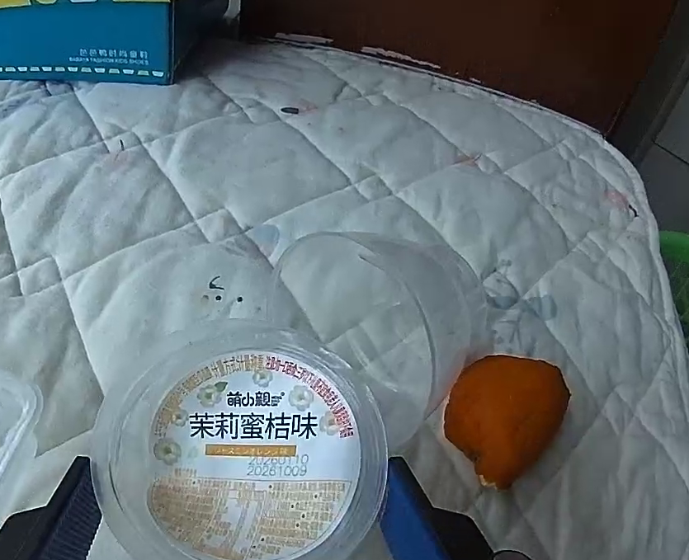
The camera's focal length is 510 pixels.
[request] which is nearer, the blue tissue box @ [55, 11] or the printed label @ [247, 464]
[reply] printed label
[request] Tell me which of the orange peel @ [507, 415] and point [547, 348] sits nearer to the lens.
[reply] orange peel @ [507, 415]
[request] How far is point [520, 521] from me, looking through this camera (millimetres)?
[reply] 153
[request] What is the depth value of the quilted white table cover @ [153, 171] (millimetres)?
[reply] 222
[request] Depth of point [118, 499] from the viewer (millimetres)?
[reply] 102
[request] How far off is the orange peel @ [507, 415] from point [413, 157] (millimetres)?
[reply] 155
